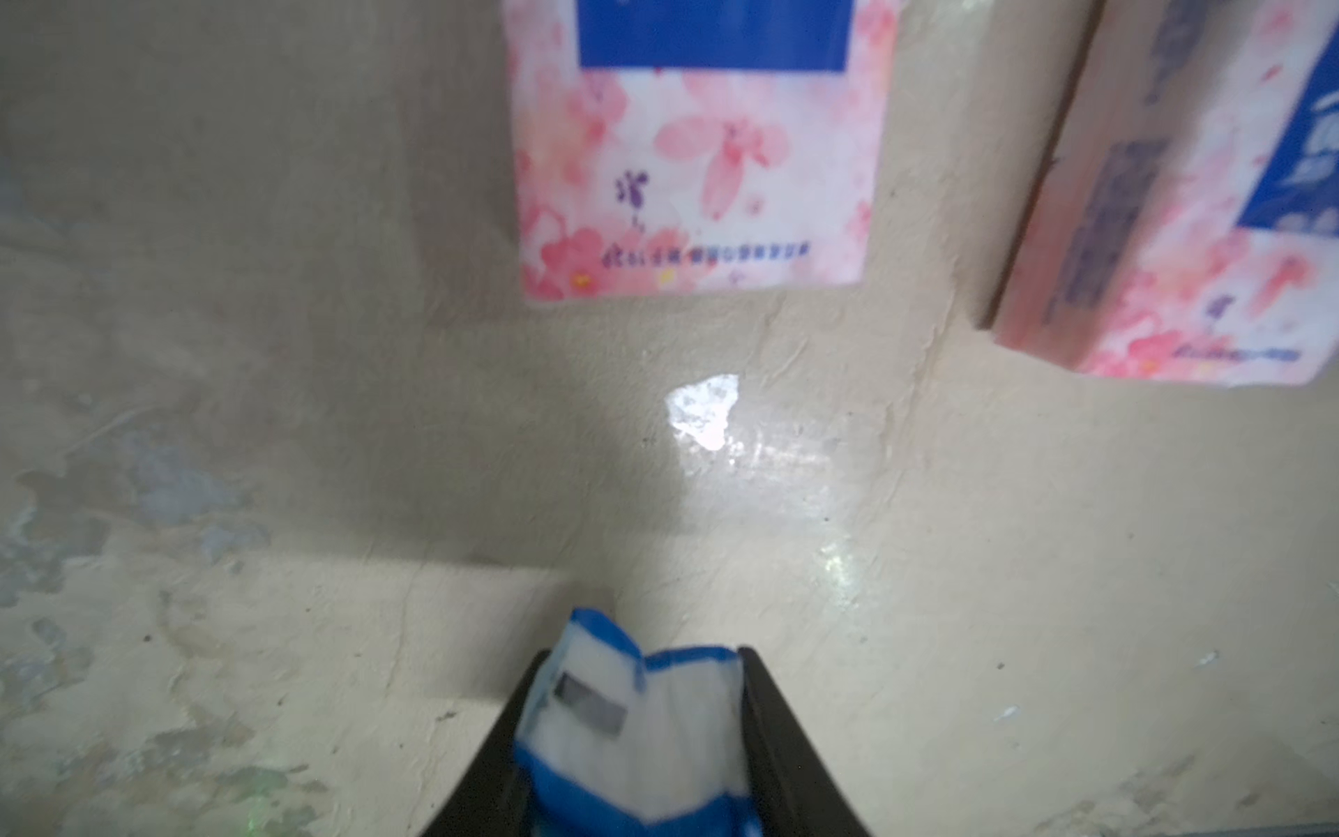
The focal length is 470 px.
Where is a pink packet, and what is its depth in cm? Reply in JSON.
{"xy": [699, 117], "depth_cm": 5.5}
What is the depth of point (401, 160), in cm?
7.8
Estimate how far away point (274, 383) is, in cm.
8.8
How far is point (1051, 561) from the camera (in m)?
0.140
